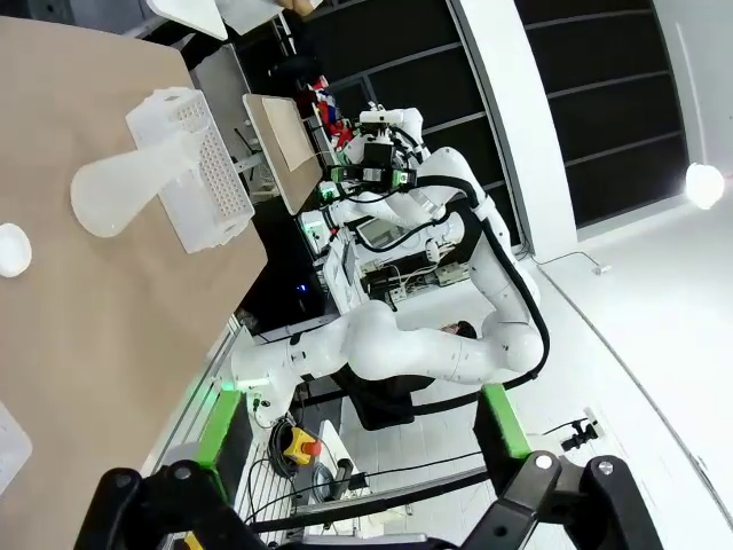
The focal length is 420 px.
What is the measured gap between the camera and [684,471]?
1779mm

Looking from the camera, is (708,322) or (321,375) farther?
(708,322)

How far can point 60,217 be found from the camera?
0.392 meters

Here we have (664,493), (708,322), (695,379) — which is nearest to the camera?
(664,493)

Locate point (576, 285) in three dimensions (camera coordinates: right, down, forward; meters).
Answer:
(2.256, 0.041, 4.039)

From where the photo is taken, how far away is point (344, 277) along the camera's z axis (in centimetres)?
234.1

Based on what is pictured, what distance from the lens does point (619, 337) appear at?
3088mm

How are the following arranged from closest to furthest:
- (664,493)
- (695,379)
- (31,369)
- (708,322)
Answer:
1. (31,369)
2. (664,493)
3. (695,379)
4. (708,322)

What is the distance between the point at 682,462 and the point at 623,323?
159.4 cm

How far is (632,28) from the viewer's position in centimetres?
371.4

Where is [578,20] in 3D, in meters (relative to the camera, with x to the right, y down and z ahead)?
(2.563, -3.144, 3.789)

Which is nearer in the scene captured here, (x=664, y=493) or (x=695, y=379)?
(x=664, y=493)

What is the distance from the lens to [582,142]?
14.468 ft

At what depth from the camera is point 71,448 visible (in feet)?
1.032

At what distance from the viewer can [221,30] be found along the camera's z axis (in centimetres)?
122.7

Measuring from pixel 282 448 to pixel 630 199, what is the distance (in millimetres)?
5428

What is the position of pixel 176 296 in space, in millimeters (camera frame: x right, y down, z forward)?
(-296, 22, 606)

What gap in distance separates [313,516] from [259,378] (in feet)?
1.148

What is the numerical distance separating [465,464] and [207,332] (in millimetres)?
2483

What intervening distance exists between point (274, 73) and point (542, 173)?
10.646 ft

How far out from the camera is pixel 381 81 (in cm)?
453.2

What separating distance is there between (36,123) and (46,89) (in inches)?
2.56

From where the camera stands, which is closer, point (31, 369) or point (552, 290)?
point (31, 369)
